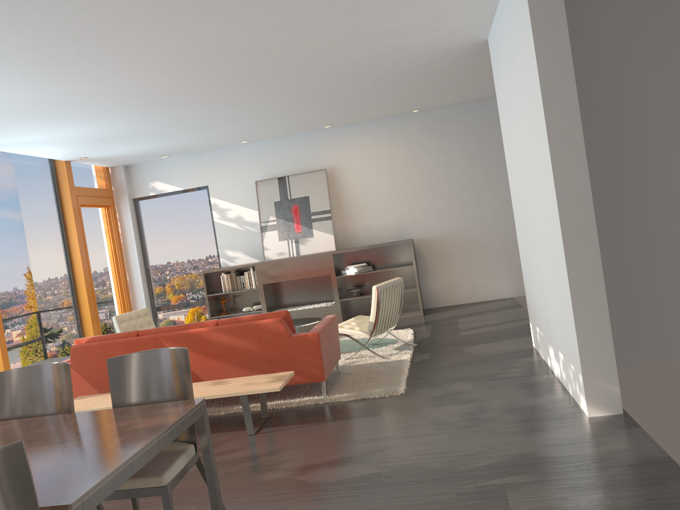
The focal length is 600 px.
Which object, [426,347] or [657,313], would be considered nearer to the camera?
[657,313]

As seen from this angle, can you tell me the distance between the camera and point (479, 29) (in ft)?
18.8

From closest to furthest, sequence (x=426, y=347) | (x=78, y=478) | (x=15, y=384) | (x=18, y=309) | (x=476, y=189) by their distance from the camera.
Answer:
(x=78, y=478), (x=15, y=384), (x=426, y=347), (x=18, y=309), (x=476, y=189)

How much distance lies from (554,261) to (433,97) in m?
4.90

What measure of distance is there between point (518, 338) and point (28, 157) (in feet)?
23.2

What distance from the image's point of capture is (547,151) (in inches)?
157

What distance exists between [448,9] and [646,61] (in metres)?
1.62

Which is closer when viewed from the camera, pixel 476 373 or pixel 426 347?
pixel 476 373

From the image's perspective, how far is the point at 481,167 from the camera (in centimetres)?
956

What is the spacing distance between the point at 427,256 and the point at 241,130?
353 cm

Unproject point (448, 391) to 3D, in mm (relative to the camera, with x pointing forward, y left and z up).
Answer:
(5049, -902, -1137)

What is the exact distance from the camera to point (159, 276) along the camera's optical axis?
417 inches

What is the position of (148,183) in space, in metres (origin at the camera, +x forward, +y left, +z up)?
(10.43, 3.31, 1.24)

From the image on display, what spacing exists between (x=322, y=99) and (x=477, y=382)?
4.20 m

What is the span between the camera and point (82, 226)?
9.32 metres

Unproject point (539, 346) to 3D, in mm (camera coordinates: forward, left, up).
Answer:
(5730, -1887, -859)

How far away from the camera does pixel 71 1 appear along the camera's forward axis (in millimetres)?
3773

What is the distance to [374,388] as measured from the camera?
5402 millimetres

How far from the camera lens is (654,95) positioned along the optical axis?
4767 mm

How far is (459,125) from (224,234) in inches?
169

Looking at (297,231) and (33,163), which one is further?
(297,231)

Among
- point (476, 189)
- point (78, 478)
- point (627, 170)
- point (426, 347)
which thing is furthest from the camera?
point (476, 189)

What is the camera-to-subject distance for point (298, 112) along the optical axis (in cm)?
825
